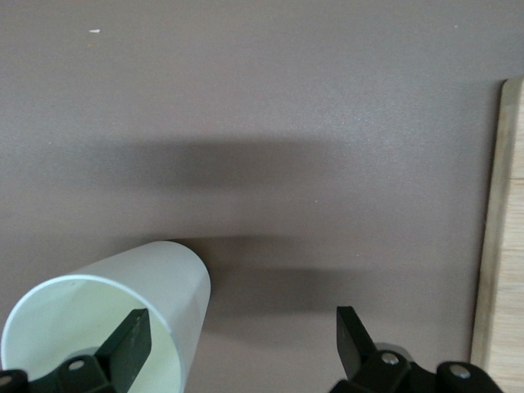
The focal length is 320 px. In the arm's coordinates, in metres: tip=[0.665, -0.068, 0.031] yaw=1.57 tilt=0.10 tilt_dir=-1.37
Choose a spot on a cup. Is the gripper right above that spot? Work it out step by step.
Cup: pixel (156, 286)
Where the gripper would land: (251, 286)
Offset right in the image ≈ -0.030 m
Offset up in the image ≈ 0.028 m
Image right, in the arm's axes = (cos(yaw), sin(yaw)) = (cos(1.57), sin(1.57)) = (0.001, 1.000)
Image up, in the arm's axes = (-sin(yaw), cos(yaw)) = (-1.000, 0.001)
Move = offset right × image right + offset up × image up = -0.030 × (0.001, 1.000) + 0.028 × (-1.000, 0.001) = (-0.028, -0.030) m
New position = tip + move = (0.665, -0.068) + (-0.028, -0.030) = (0.637, -0.098) m
Distance to move = √((-0.028)² + (-0.030)²) = 0.041 m
Lined up (within 0.02 m)? 0.041 ≥ 0.02, so no
